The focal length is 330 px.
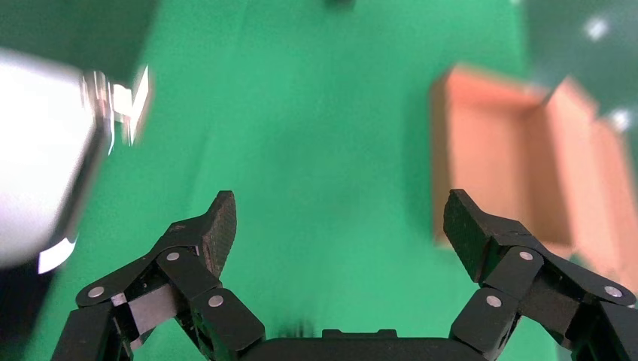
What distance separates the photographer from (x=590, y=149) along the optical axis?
0.475 meters

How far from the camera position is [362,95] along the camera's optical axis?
0.423 metres

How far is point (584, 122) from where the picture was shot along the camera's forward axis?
1.601 ft

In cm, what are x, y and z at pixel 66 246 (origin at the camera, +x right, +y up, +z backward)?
(-22.9, -5.6, -29.3)

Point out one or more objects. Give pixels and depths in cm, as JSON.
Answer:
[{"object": "box", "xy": [438, 161], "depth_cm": 42.2}]

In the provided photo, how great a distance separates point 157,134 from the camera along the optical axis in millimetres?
339

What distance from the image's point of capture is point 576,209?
422 millimetres

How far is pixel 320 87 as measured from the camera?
40.8cm

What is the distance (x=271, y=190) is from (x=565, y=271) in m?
0.293

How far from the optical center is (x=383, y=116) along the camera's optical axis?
0.424 metres

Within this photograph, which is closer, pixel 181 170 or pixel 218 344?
pixel 218 344

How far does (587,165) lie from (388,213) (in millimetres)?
310

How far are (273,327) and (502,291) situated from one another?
11.14 inches

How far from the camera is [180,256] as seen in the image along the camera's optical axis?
0.098 metres

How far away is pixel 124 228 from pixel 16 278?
0.290 ft

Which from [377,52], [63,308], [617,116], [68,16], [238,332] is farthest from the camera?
[617,116]

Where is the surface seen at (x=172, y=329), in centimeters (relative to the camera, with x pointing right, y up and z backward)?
(-13.7, -13.5, -30.1)

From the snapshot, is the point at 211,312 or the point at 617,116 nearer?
the point at 211,312
